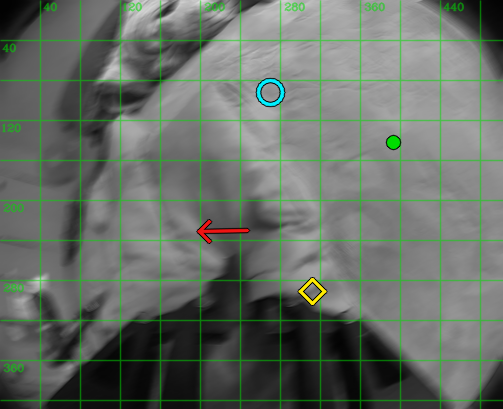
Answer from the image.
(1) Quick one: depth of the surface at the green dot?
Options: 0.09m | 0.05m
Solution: 0.09m
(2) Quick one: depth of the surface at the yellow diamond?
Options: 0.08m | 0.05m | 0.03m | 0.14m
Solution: 0.08m
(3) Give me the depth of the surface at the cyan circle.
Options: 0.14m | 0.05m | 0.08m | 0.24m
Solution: 0.14m
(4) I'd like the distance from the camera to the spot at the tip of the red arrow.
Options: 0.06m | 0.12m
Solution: 0.12m
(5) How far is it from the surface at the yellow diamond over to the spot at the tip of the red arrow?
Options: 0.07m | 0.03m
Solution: 0.07m
